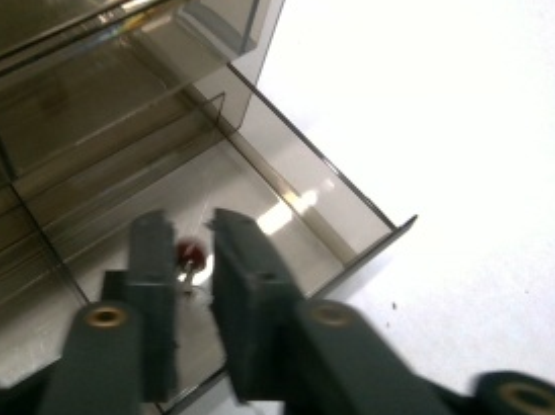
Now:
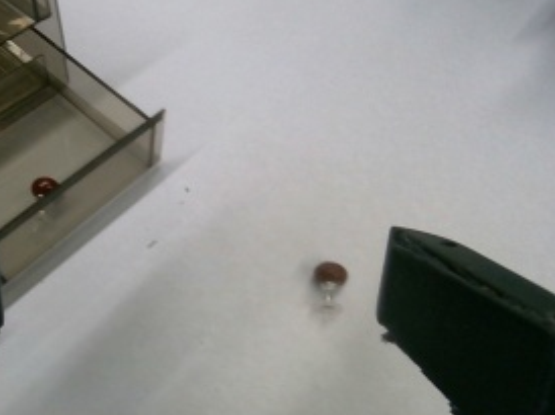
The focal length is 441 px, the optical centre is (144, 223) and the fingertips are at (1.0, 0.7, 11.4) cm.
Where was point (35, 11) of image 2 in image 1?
[243, 45]
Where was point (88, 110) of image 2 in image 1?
[261, 166]
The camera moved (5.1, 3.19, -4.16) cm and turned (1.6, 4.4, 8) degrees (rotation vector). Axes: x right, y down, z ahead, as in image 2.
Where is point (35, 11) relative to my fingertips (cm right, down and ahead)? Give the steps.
In image 1: (243, 45)
Lens distortion: small
Without the rotation = (243, 45) rotated by (-1.6, -4.4, -8) degrees = (183, 52)
Disparity in x = 183 − 35 = 148 px
Pixels from centre = 183 − 144 = 39 px
Depth = (focal length × move right − pixels from centre × move ahead) / disparity = (441 × 5.1 − 39 × (-4.16)) / 148 = (2249.1 − (-162.24)) / 148 = 2411.34 / 148 = 16.3 cm
Right of the camera = (x − centre x) × depth / focal length = (35 − 144) × 16.3 / 441 = -4.0 cm
Down from the camera = (y − centre y) × depth / focal length = (11 − 223) × 16.3 / 441 = -7.8 cm
Offset = (right, down, depth) − fingertips = (-4.0, -7.8, 16.3) − (1.0, 0.7, 11.4) = (-5.0, -8.5, 4.9) cm
Between the fingers? no
